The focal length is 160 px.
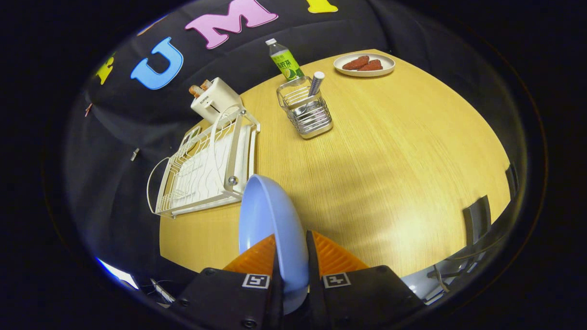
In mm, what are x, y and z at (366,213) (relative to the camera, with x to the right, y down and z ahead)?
(105, 79, 199)

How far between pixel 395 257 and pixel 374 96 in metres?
0.356

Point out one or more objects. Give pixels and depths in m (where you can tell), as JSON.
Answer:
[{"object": "blue plate", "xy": [268, 227]}, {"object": "white dish rack", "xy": [203, 171], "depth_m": 0.421}, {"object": "bottle", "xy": [284, 61], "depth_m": 0.361}, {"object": "spoon", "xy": [315, 84], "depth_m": 0.192}, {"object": "wire basket", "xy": [308, 111]}, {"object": "wooden worktop", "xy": [393, 173], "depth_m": 0.204}]

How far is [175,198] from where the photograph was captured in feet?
1.469

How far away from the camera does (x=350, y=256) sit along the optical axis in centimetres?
8.5

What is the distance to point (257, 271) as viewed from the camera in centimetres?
7.3

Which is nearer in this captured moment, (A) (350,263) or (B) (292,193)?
(A) (350,263)

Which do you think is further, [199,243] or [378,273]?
[199,243]

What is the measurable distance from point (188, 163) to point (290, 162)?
435 millimetres

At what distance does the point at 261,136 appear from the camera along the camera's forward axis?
0.392m

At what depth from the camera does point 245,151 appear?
1.126ft

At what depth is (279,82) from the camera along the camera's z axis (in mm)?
522

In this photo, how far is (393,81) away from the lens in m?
0.287

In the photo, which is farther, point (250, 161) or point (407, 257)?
point (250, 161)

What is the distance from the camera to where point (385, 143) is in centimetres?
23.3

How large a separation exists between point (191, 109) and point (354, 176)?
2.981ft

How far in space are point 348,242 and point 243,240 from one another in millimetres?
159

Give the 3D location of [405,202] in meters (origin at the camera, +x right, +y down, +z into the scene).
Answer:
(0.157, 0.058, 0.175)
